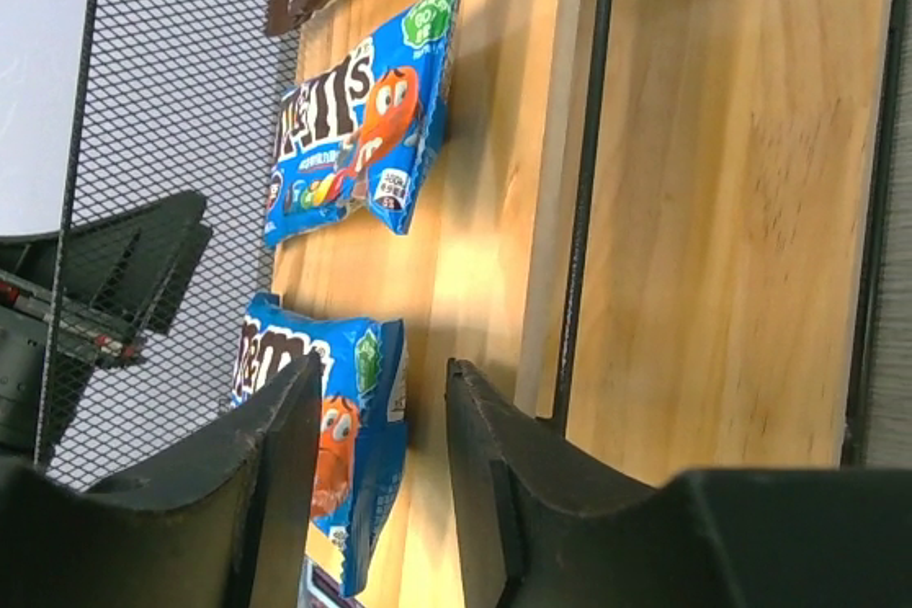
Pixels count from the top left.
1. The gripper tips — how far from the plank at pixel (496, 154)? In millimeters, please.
approximately 61 mm
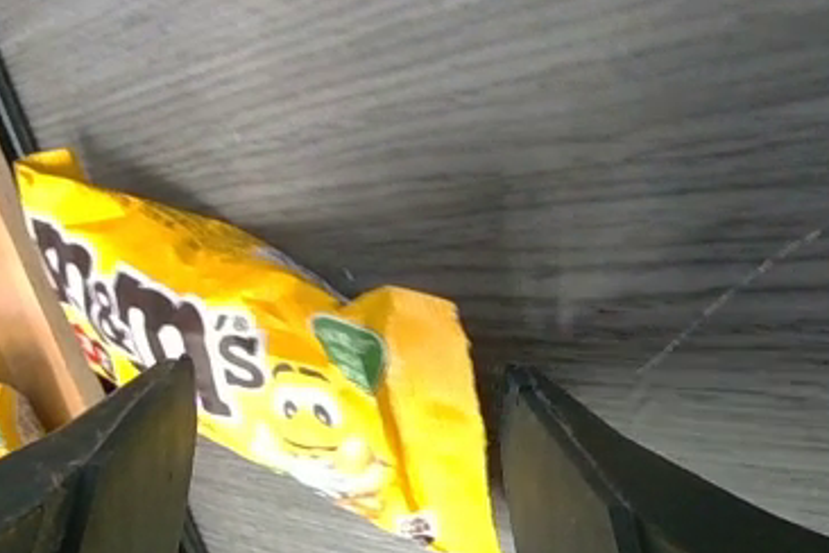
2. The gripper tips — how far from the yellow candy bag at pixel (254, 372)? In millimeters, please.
approximately 21 mm
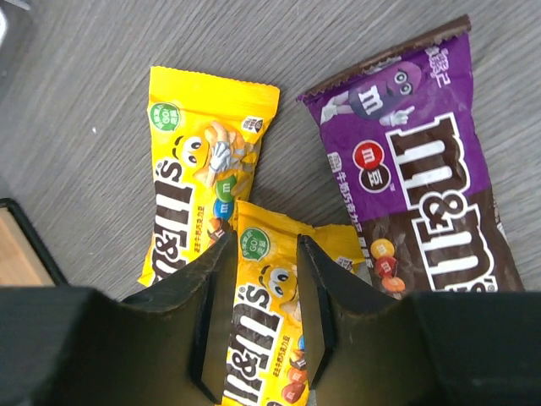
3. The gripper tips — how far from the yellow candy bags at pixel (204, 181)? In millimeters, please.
approximately 40 mm
